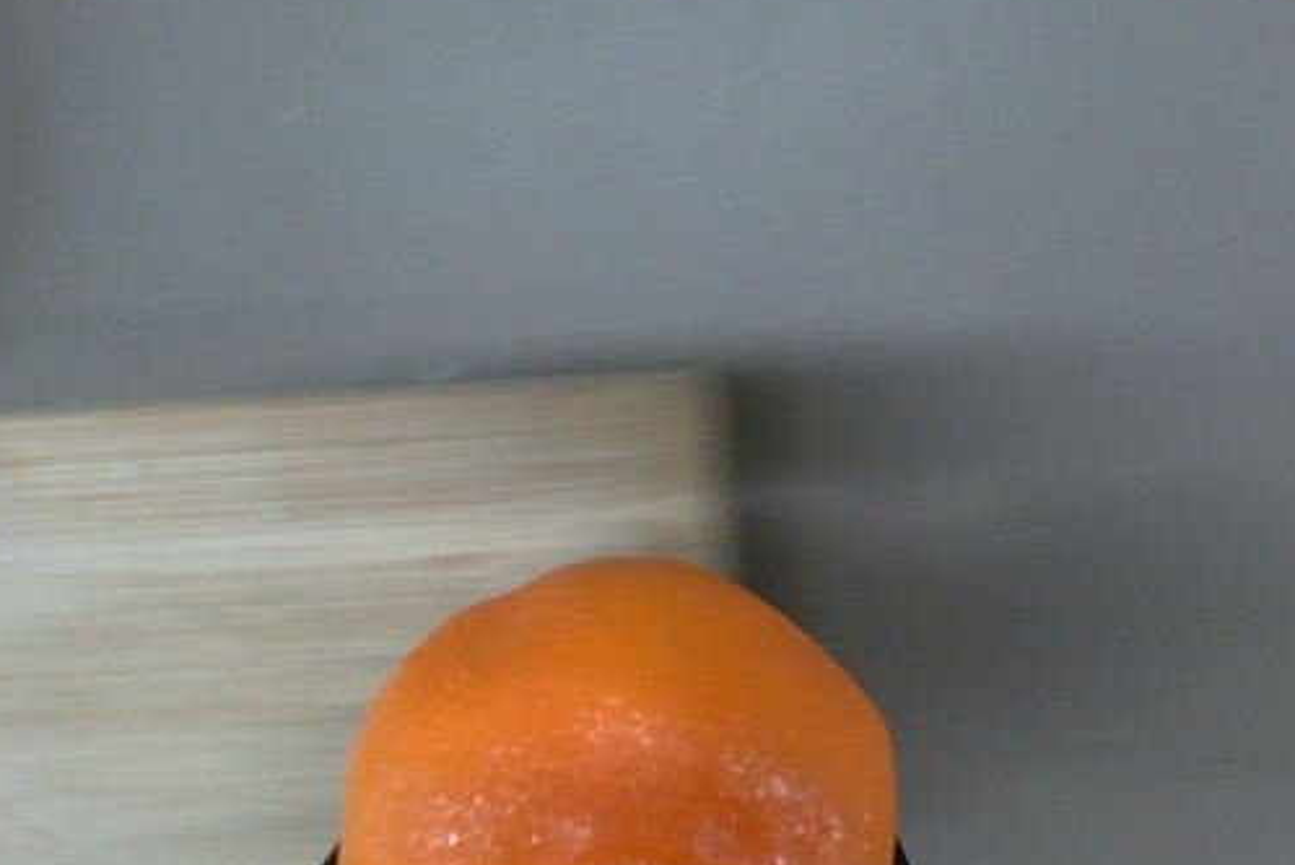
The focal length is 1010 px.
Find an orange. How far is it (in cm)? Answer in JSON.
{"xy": [616, 850], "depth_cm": 10.9}
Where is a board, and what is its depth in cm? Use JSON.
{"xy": [133, 616], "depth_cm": 21.9}
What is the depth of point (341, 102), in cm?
21.0
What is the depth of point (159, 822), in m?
0.229
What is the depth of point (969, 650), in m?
0.236
